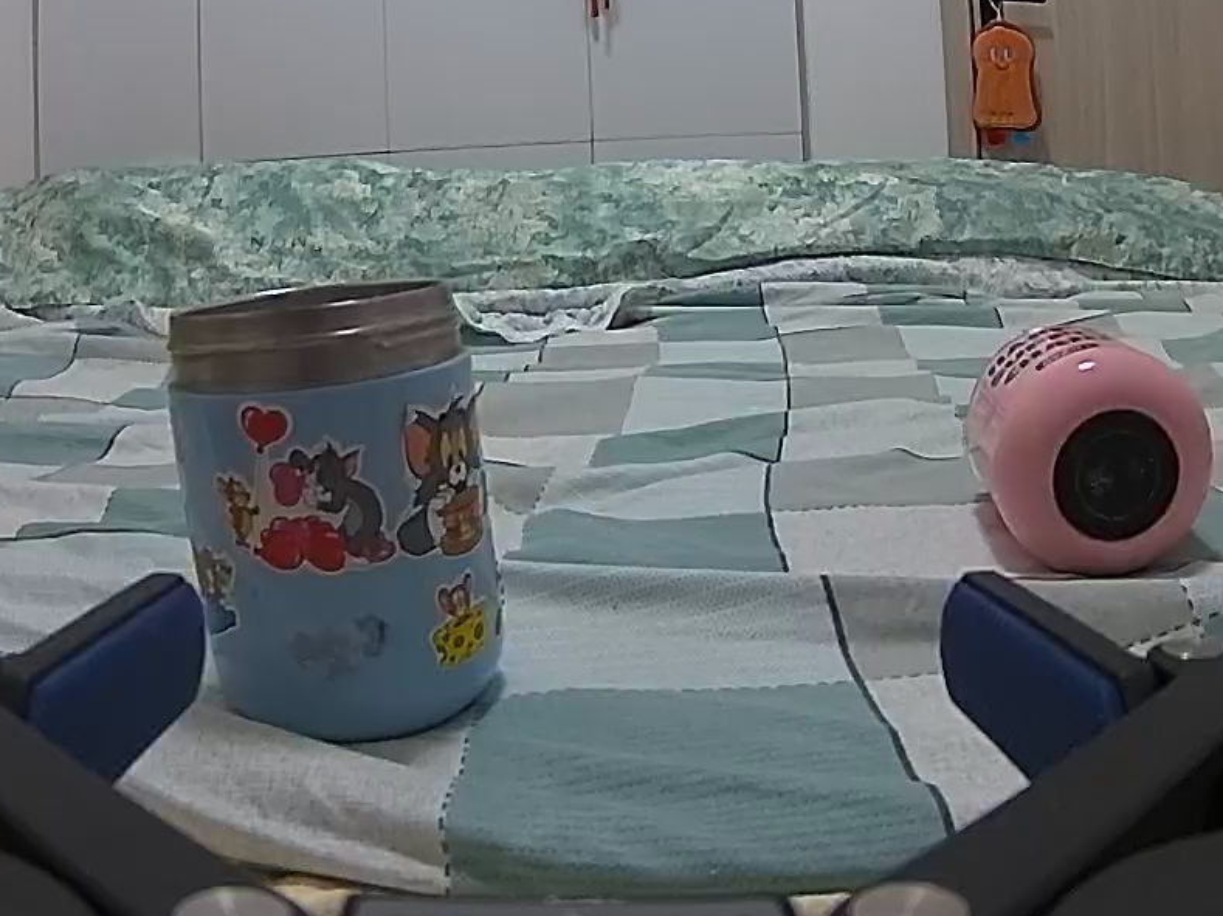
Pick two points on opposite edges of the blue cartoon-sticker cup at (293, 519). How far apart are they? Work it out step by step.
Physical span ≈ 8.0 cm
Edge pixels: (186, 532), (488, 497)
Apparent span = √((488 − 186)² + (532 − 497)²) = 304 px
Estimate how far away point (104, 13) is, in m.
2.483
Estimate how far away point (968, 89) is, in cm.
231.5
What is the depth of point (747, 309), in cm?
111.3
